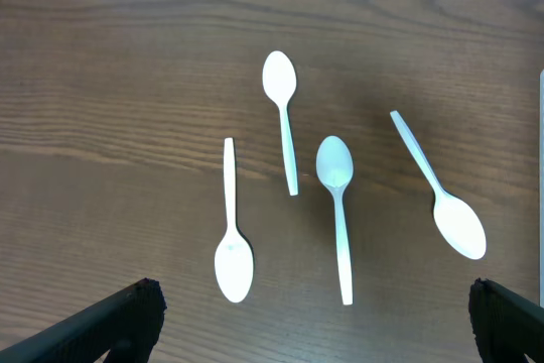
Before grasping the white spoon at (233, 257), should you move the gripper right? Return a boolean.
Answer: False
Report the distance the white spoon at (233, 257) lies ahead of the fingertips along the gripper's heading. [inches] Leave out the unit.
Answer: 7.1
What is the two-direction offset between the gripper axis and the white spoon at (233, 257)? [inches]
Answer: 3.0 left, 5.2 down
